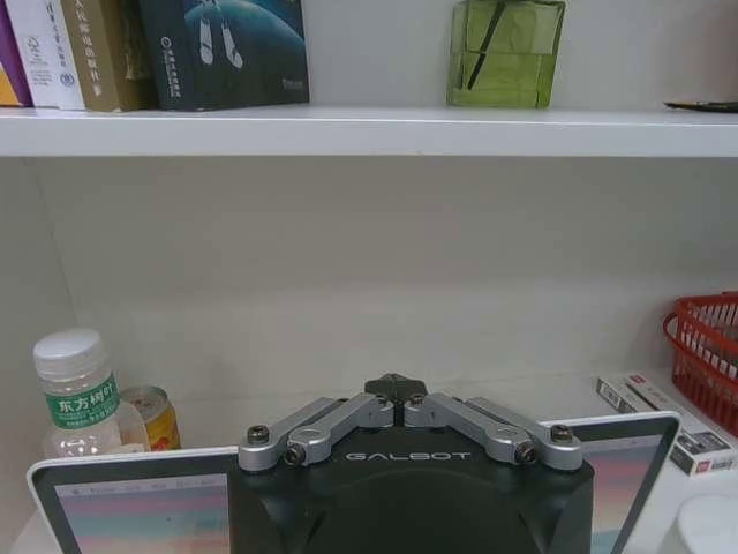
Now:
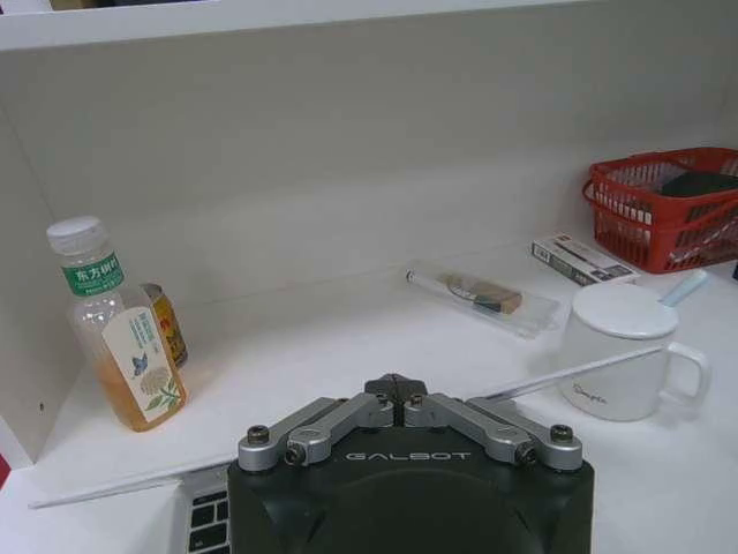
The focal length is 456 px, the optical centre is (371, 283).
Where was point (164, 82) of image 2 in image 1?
[211, 165]
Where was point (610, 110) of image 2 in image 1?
[704, 242]
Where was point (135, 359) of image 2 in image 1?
hidden
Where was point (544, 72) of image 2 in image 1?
[635, 195]
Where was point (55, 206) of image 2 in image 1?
[72, 280]
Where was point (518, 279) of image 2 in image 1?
hidden
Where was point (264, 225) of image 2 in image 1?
[296, 325]
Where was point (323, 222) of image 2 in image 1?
[362, 328]
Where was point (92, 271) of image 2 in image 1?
[79, 402]
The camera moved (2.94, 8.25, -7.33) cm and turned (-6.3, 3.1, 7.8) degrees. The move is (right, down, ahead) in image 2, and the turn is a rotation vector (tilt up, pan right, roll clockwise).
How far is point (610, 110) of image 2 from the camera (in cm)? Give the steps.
Same point in image 1: (704, 242)
Lens distortion: small
Corrected for the turn = (704, 242) rotated by (6.3, -3.1, -7.8) degrees = (662, 151)
Shift in x = 662 − 610 = 52 px
Pixels from centre = 662 − 371 = 291 px
Depth = (focal length × move right − pixels from centre × move ahead) ÷ shift = (456 × 2.94 − 291 × (-7.33)) ÷ 52 = (1340.64 − (-2133.03)) ÷ 52 = 3473.67 ÷ 52 = 66.8 cm
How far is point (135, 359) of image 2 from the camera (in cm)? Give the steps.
Same point in image 1: hidden, so can't triangulate
Estimated depth ≈ 40.4 cm
